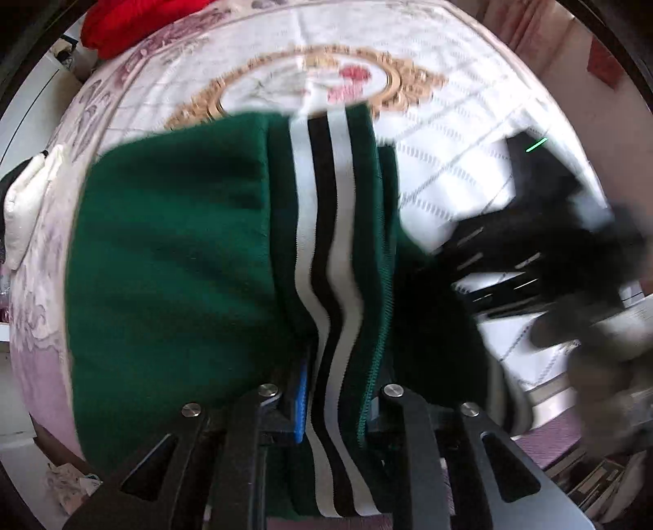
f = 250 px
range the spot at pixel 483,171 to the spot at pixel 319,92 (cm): 24
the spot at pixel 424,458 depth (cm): 5
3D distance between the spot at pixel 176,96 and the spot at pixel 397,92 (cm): 37
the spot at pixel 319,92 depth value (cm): 27
